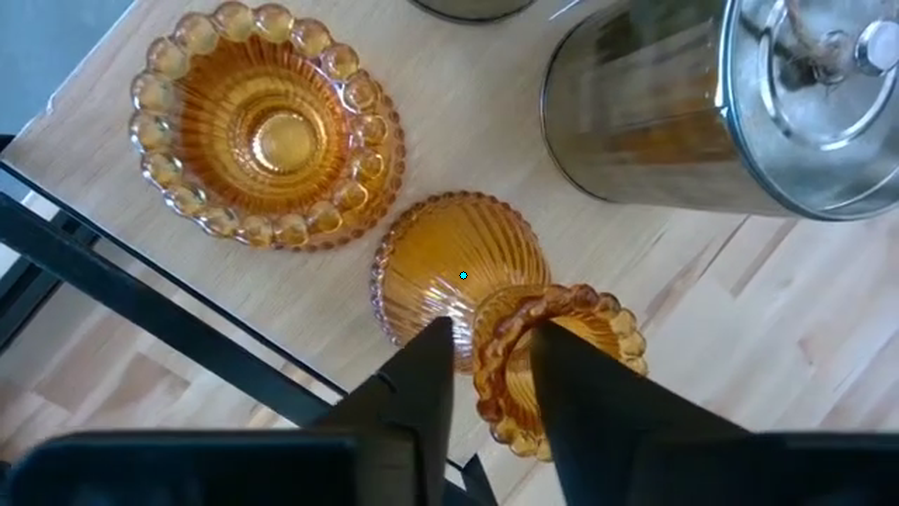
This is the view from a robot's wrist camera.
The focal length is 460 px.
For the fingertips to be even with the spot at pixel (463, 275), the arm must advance 1.0 inches.
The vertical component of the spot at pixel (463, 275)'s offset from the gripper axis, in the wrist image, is 0.2 inches up.
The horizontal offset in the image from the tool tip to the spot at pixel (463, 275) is 0.3 inches to the left.
